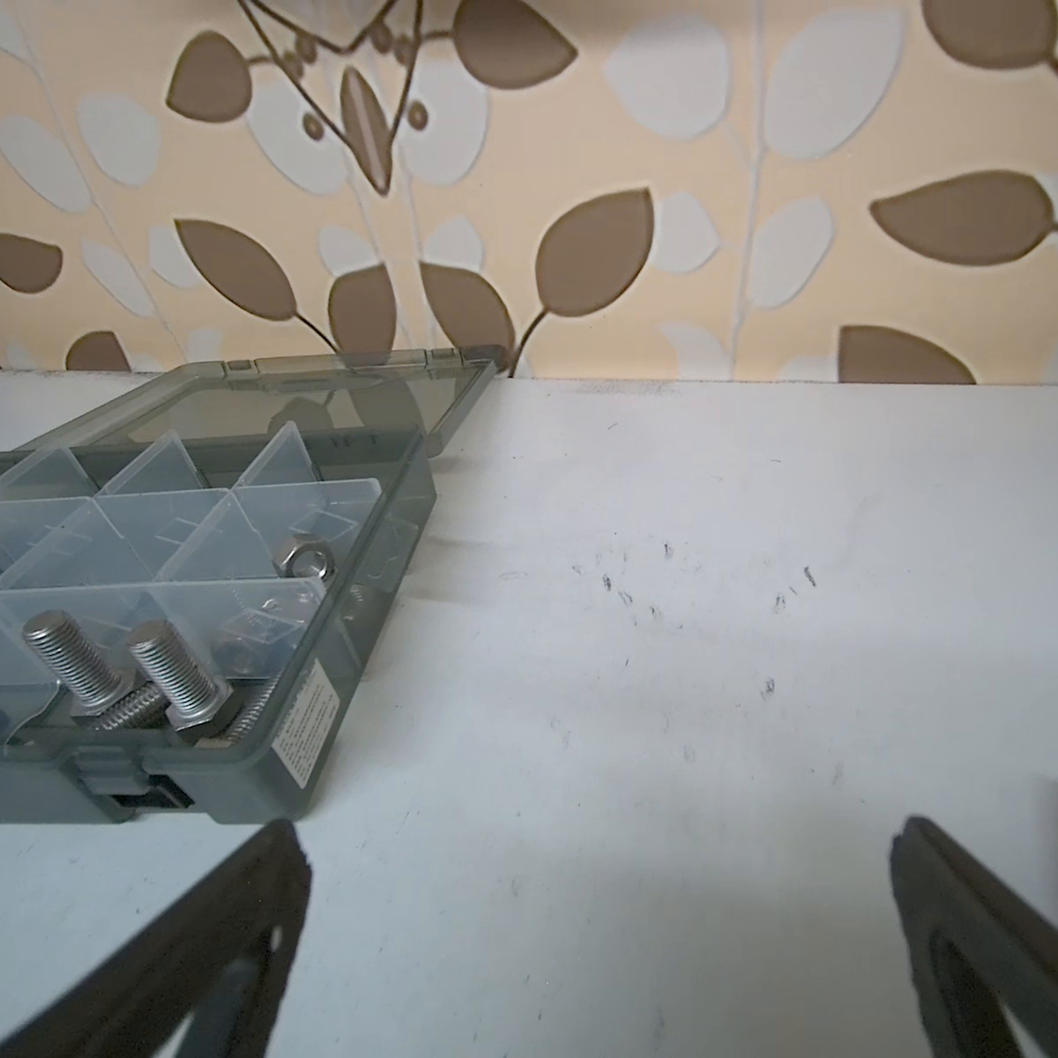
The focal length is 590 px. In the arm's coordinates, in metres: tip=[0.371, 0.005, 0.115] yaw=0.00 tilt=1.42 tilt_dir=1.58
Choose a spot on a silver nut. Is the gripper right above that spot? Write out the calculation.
Silver nut: at (307, 554)
Where the gripper would land: below the image
Offset right in the image ~ -0.145 m
Offset up in the image ~ 0.177 m
Image right, in the arm's axes = (cos(yaw), sin(yaw)) = (cos(0.00), sin(0.00)) = (1.000, 0.000)
Image up, in the arm's axes = (-sin(yaw), cos(yaw)) = (0.000, 1.000)
Move = offset right * image right + offset up * image up = -0.145 * (1.000, 0.000) + 0.177 * (0.000, 1.000) = (-0.145, 0.177) m
Goal = tip + move = (0.371, 0.005) + (-0.145, 0.177) = (0.226, 0.182) m
Distance to move = sqrt((-0.145)**2 + 0.177**2) = 0.229 m
Lined up (within 0.02 m)? 0.229 >= 0.02, so no
